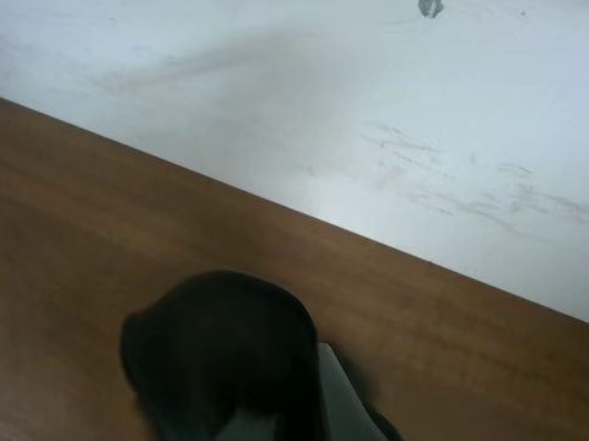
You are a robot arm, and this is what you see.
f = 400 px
quick q: the spot at pixel (335, 45) under 15 cm from the cam? -> no
I want the one farther from the camera, the spot at pixel (313, 312) or the spot at pixel (520, 232). -> spot at pixel (313, 312)
How much distance separates the camera from the spot at pixel (269, 271)? I need it in centimetres. -> 53.1
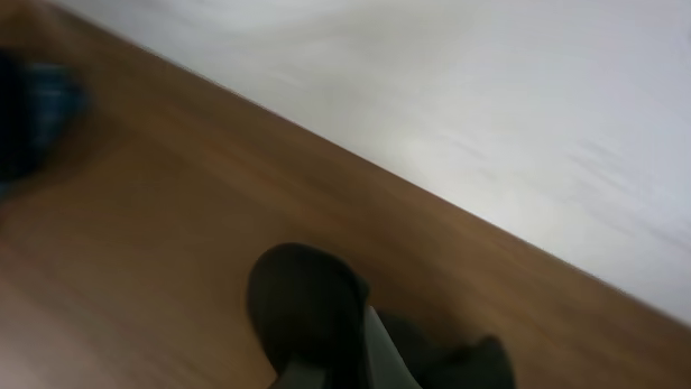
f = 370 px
quick q: the spot at pixel (374, 267) under 100 cm from the cam? -> yes
I want the one farther from the camera, the spot at pixel (346, 179) or the spot at pixel (306, 10). -> spot at pixel (346, 179)
How much distance separates the camera from the spot at pixel (377, 183)? I need it in centimetres. -> 56.9
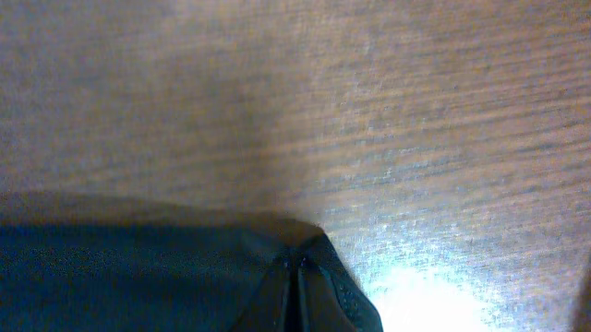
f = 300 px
quick q: the spot at pixel (56, 207) under 20 cm from the cam? -> yes
How much distance separates the camera from the spot at pixel (56, 155)? I need it in centimetres. -> 9.8
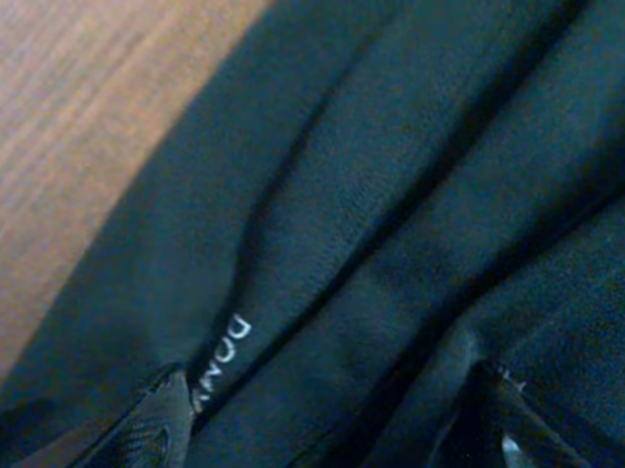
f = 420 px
quick q: the spot at pixel (453, 155) under 5 cm from the cam? -> no
How much distance separates the camera from the spot at pixel (195, 87)? I need it in centimetres. -> 13.5
